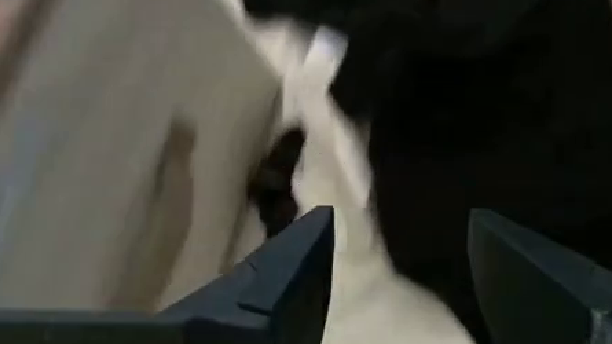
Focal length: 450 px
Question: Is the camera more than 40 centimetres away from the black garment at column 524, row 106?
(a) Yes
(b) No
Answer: (b)

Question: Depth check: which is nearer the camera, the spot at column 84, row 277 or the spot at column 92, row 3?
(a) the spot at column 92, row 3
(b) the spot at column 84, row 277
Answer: (a)

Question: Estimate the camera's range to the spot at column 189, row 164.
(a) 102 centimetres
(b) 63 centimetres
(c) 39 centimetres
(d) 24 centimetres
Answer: (d)

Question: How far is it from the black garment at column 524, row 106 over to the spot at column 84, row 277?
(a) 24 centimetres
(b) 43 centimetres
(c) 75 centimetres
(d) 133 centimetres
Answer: (a)

